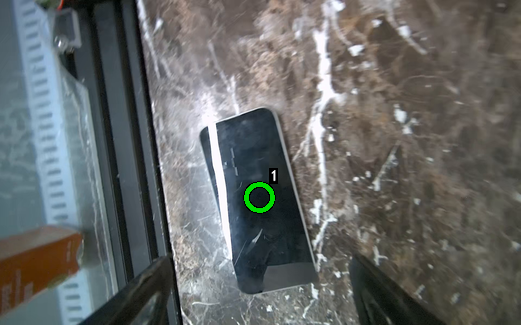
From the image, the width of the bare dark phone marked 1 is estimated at seventy-two millimetres.
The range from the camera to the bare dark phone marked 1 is one hundred sixty-two millimetres.
